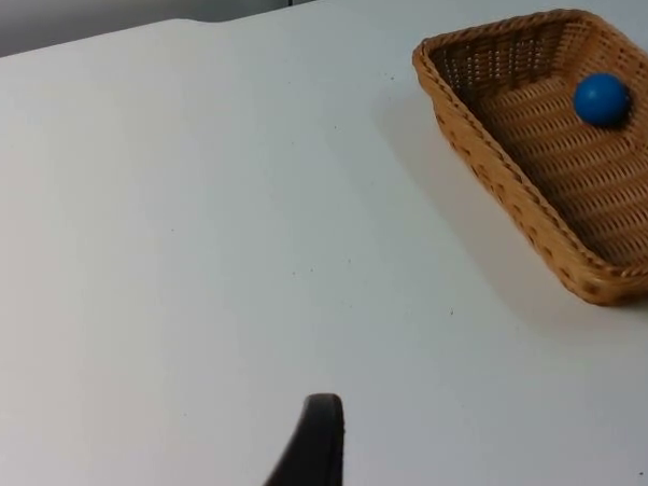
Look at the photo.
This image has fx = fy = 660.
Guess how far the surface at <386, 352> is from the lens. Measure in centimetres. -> 46.4 cm
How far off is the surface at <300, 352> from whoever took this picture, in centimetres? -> 46.4 cm
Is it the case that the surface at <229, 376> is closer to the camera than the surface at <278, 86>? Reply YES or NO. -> YES
